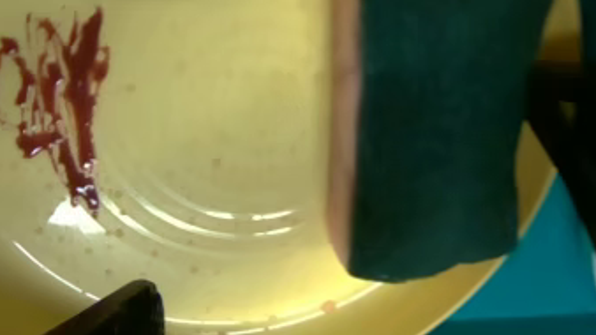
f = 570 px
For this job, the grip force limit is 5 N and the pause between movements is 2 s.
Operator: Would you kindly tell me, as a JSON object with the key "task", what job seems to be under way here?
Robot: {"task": "wiping a dirty plate clean with a sponge"}
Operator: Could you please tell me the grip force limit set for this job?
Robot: The grip force limit is 5 N.
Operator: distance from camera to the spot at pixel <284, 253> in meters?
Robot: 0.193
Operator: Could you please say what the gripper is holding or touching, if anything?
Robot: The gripper appears to be holding a dark green sponge.
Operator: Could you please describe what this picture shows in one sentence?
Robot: A dark green sponge with a paler layer along one side is held by a black gripper over a shiny yellow plate smeared with a dark red sauce-like substance, with a blue surface behind.
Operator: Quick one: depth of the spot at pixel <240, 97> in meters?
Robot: 0.167
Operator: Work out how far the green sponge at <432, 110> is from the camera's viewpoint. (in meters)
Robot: 0.146
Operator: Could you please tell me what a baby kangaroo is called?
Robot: A joey
